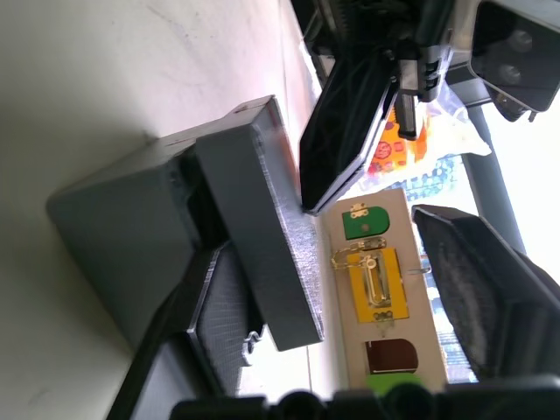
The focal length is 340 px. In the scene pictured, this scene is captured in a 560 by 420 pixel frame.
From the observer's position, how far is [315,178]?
12.9 cm

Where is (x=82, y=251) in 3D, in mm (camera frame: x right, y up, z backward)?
(-53, -12, -91)

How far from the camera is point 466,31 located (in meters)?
0.14

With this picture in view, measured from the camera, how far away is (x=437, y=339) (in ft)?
1.36

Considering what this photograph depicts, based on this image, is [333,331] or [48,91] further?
[333,331]

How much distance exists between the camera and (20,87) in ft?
0.28

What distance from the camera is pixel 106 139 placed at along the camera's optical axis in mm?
113

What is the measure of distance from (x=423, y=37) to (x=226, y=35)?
0.16 meters

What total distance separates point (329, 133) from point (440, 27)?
0.187ft

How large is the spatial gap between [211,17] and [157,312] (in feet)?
0.70

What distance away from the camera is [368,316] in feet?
1.46

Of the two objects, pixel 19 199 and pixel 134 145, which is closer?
pixel 19 199

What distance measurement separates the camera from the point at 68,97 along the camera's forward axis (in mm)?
99

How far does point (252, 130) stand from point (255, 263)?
1.42 inches

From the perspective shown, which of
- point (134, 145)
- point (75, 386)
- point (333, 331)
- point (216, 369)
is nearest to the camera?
point (216, 369)

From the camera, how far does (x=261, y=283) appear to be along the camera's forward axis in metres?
0.10

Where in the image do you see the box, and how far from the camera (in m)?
[115, 231], 0.088 m

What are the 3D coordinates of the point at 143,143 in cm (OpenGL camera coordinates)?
(-5.3, 2.5, -13.4)
